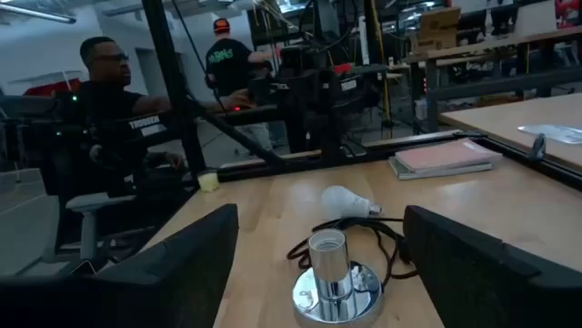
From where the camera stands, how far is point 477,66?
283.8 centimetres

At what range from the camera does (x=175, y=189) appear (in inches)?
31.67

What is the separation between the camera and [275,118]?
1123 mm

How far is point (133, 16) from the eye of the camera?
16.597 ft

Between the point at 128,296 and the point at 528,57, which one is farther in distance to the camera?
the point at 528,57

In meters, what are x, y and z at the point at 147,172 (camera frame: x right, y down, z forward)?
(-0.431, 0.020, 0.874)

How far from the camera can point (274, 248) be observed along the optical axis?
1.461ft

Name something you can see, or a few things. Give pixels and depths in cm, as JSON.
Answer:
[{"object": "socket", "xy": [332, 279], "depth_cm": 28.6}]

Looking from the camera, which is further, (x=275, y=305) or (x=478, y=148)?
(x=478, y=148)

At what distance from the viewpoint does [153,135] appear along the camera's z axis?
0.83 metres

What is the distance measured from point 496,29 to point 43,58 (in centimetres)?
566.9

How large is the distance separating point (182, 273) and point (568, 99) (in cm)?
135.4

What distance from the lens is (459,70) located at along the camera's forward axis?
9.420 ft

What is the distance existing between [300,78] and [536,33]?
256.8 centimetres

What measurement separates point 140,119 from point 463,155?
2.687ft

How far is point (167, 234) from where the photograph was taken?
0.55 m

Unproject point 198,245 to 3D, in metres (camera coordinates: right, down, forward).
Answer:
(-0.024, 0.020, 0.074)
